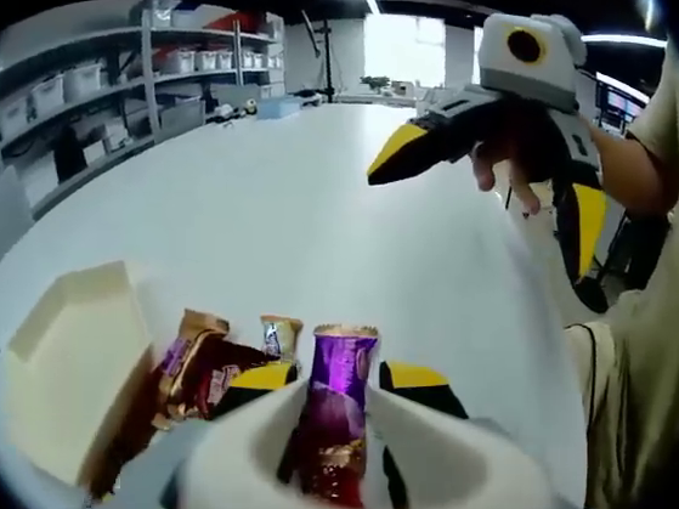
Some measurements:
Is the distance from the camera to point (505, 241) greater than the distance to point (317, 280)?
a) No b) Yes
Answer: b)
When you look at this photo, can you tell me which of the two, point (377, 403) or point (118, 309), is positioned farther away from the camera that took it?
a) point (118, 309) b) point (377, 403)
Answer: a)
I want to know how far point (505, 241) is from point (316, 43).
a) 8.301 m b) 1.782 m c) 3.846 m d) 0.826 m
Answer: b)
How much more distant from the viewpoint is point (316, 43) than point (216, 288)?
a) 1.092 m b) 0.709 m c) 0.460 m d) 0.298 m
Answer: a)
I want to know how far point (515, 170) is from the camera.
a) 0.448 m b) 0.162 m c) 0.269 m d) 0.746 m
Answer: b)
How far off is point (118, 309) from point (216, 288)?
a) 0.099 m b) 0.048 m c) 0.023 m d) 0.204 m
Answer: a)
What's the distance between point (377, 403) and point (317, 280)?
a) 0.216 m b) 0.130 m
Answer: b)
